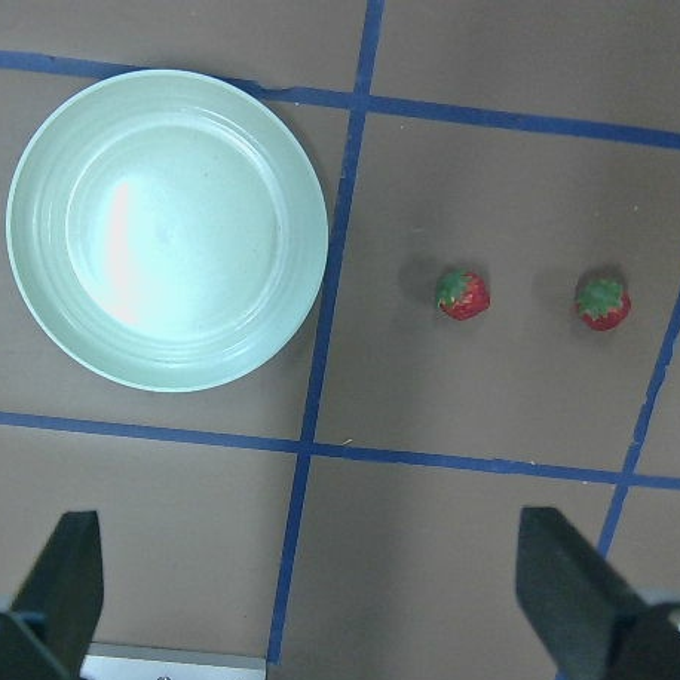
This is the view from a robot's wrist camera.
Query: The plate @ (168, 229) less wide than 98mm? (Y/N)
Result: N
